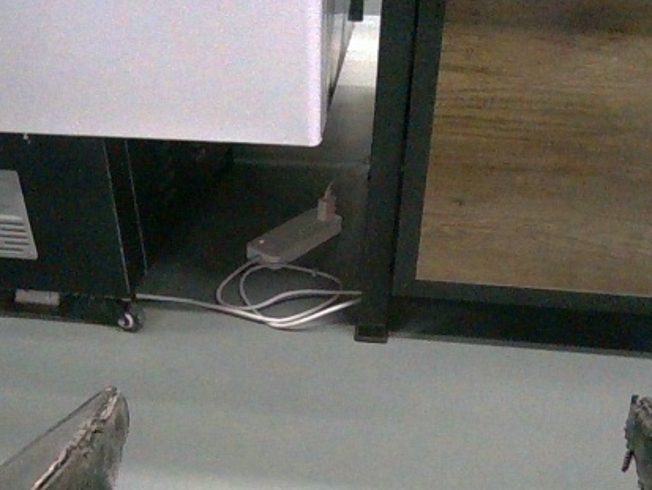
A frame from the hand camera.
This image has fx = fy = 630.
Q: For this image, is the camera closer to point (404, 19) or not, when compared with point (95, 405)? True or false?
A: false
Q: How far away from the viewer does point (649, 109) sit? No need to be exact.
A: 31 inches
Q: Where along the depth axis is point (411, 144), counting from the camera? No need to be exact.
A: 33 inches
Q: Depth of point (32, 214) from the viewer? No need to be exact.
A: 36 inches
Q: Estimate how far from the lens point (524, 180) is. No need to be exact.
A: 33 inches
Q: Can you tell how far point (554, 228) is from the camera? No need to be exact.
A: 34 inches
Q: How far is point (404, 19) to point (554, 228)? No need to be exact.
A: 14 inches
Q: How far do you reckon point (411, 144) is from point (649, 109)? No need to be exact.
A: 12 inches
